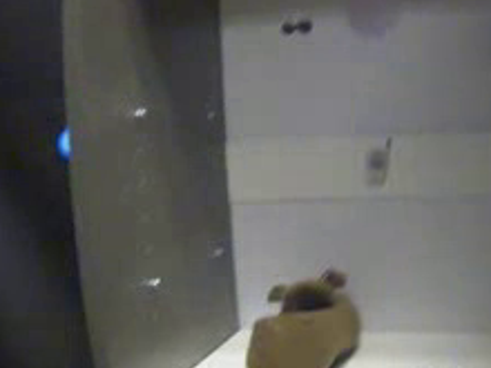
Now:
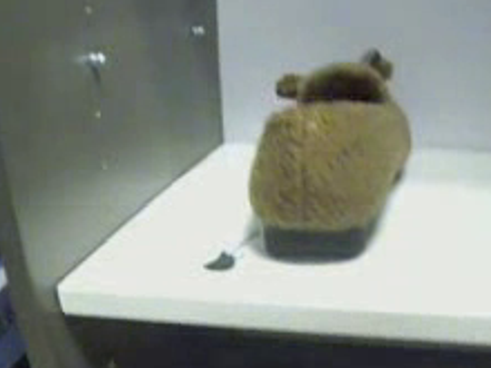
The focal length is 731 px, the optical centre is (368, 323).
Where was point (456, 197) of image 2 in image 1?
[381, 364]
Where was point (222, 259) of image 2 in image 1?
out of view
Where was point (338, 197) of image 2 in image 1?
out of view
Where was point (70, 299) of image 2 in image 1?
out of view
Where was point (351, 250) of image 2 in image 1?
out of view
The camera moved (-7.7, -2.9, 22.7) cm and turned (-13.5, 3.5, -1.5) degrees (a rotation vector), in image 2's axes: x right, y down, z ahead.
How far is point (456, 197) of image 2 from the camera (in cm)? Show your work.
In image 1: (381, 364)
Lens distortion: too large to triangulate
Depth by eye: about 43.0 cm
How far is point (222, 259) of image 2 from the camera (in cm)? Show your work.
In image 1: out of view, so can't triangulate
Depth by eye: about 33.5 cm
